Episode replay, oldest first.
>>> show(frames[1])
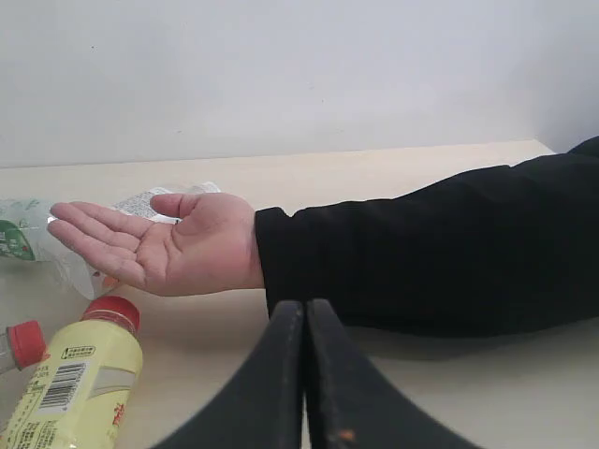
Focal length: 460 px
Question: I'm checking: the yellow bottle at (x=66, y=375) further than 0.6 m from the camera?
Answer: no

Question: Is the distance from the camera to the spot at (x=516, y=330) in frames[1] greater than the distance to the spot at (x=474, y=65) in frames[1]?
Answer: no

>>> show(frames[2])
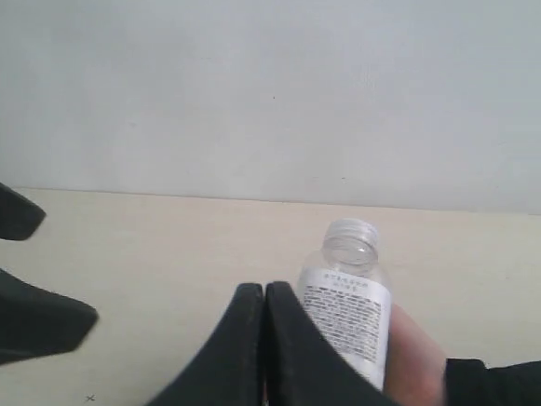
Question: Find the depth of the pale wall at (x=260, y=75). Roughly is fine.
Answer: 0.62 m

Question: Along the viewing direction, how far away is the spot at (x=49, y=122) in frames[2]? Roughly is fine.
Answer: 0.76 m

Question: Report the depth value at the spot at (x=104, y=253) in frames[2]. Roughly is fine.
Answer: 0.63 m

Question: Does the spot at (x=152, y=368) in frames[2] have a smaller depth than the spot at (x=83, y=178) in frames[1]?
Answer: yes

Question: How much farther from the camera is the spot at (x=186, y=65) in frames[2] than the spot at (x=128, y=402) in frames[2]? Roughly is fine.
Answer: 0.23 m

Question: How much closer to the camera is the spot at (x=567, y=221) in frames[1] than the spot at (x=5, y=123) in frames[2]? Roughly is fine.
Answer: 0.50 m

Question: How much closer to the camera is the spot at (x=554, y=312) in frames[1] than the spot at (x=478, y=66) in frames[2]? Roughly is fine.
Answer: 0.24 m

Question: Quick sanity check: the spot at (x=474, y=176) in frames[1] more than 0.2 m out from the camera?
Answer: yes

